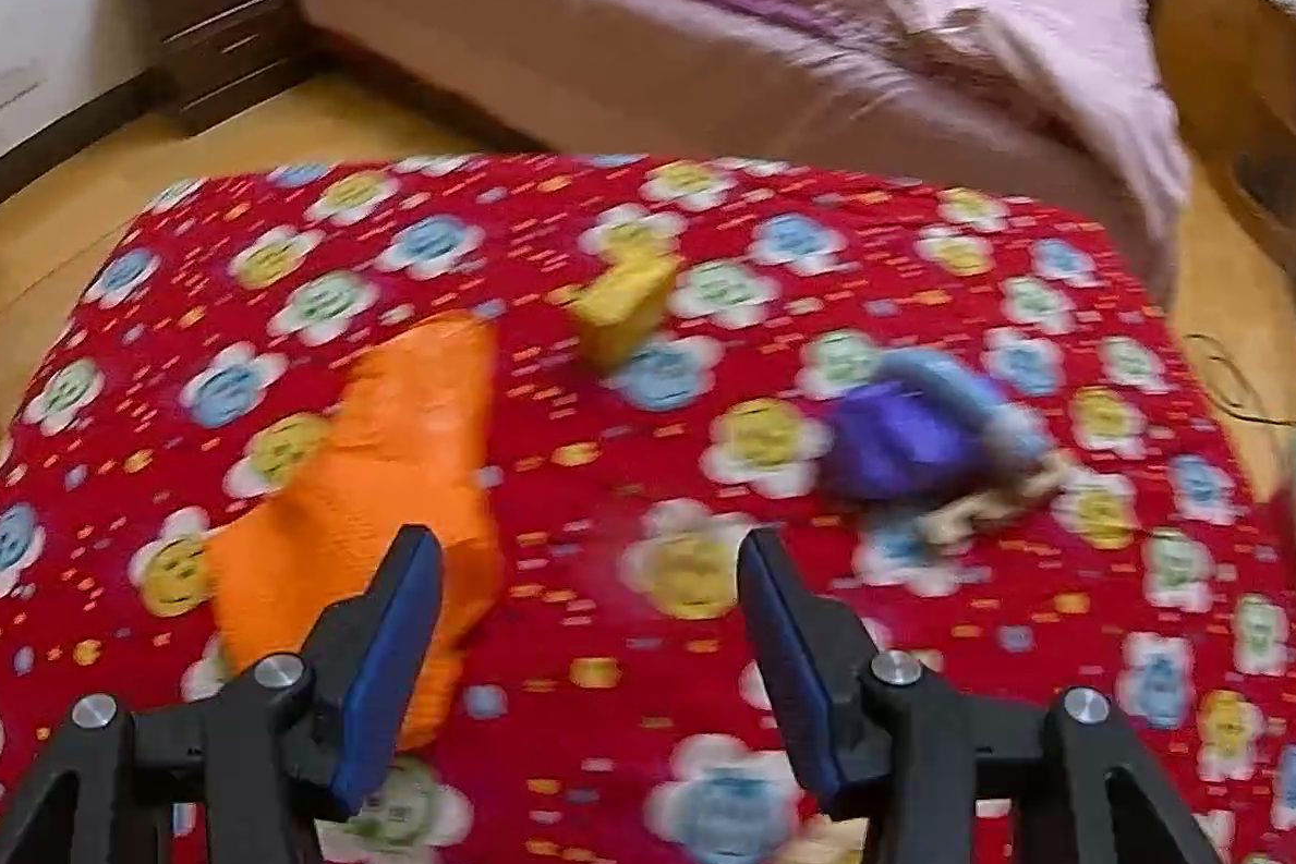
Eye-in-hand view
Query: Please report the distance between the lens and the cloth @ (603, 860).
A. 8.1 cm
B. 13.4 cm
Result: B
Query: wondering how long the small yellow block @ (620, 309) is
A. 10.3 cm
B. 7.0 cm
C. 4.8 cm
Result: C
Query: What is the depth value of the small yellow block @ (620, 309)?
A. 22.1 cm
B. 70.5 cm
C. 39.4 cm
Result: A
